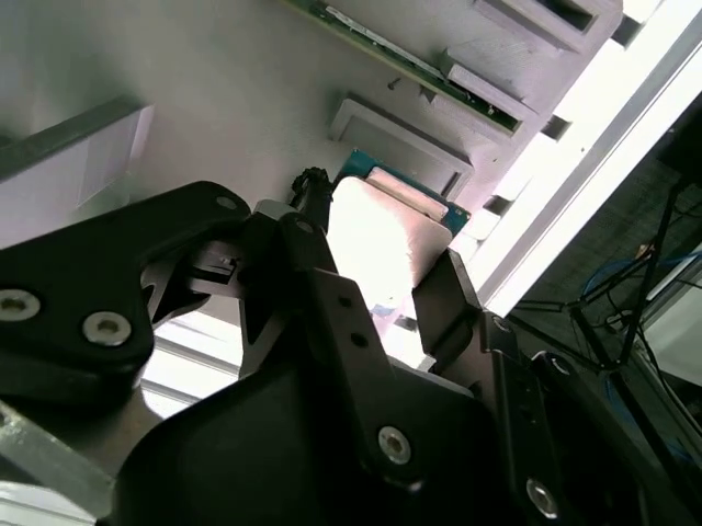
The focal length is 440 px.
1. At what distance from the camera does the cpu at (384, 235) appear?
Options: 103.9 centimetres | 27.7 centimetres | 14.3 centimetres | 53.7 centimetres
14.3 centimetres
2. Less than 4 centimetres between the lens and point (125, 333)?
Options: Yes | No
No
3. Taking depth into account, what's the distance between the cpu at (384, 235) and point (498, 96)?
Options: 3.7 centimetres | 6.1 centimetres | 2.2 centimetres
6.1 centimetres
